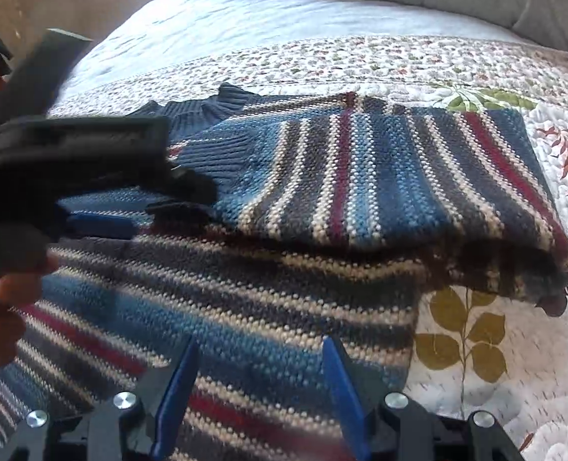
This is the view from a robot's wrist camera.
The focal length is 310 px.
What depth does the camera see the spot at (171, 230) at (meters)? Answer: 0.230 m from the camera.
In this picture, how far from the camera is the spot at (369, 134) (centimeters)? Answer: The camera is 22.6 cm from the spot at (369, 134).
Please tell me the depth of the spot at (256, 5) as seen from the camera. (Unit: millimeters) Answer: Looks like 682 mm.
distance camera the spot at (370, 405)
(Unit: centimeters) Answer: It's 7.4 cm away.
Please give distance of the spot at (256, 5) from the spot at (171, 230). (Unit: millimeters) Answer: The distance is about 769 mm.
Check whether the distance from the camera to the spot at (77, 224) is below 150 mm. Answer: No
